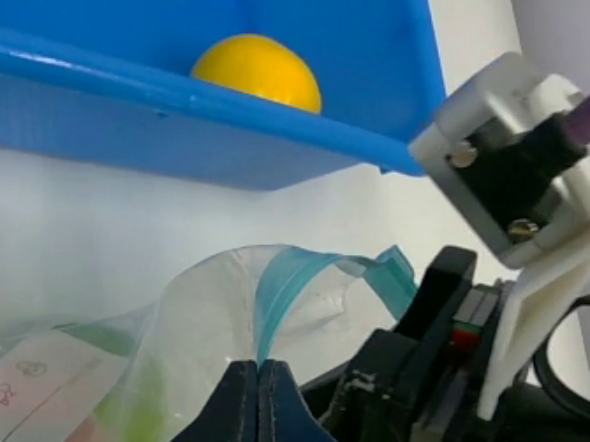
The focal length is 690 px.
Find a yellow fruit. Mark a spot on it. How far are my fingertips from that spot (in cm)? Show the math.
Where the fingertips would meet: pixel (258, 380), depth ~ 14.9 cm
Yellow fruit: pixel (247, 62), depth ~ 38.3 cm
Ahead = object depth - fingertip depth = 38.3 - 14.9 = 23.4 cm
Right of the fingertips ~ -0.4 cm
Down from the fingertips ~ -14.7 cm
Straight-line distance = sqrt(ahead**2 + right**2 + down**2) = sqrt(23.4**2 + (-0.4)**2 + (-14.7)**2) = 27.6 cm
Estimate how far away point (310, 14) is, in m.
0.466
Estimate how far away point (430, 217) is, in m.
0.597
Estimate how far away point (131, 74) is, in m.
0.264
